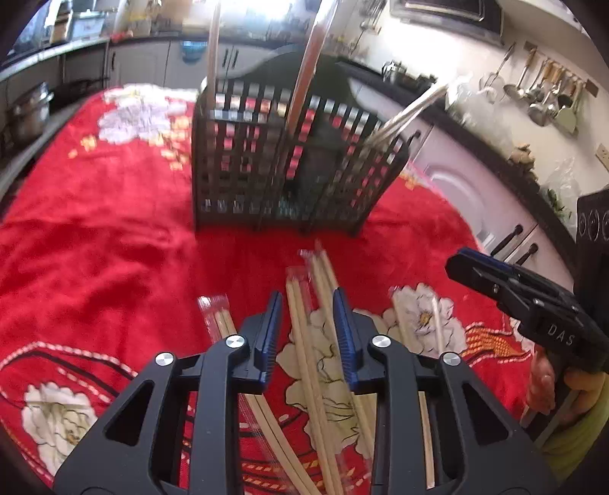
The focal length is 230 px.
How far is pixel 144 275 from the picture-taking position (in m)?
0.146

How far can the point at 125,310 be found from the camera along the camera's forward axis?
123 mm

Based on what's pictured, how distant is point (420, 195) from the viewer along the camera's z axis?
0.382 meters

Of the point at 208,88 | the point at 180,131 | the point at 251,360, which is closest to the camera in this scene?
the point at 251,360

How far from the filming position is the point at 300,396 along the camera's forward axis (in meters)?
0.129

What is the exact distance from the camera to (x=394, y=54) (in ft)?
3.724

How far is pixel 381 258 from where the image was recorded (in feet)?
0.802

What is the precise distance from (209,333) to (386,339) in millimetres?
114

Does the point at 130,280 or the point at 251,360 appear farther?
the point at 130,280

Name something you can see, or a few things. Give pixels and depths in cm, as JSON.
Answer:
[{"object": "dark slotted utensil caddy", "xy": [282, 168], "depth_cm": 17.4}]

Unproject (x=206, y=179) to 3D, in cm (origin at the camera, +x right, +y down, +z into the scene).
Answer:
(-7.4, -4.8, 16.4)

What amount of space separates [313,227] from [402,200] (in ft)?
0.587

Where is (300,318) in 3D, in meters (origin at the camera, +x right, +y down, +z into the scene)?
(-0.003, 0.055, 0.167)

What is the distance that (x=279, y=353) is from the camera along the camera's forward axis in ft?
0.477

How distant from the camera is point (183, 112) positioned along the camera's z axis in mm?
322

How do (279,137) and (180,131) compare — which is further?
(180,131)

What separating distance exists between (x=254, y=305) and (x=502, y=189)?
0.567 meters

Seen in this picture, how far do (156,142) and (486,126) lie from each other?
76.5 centimetres
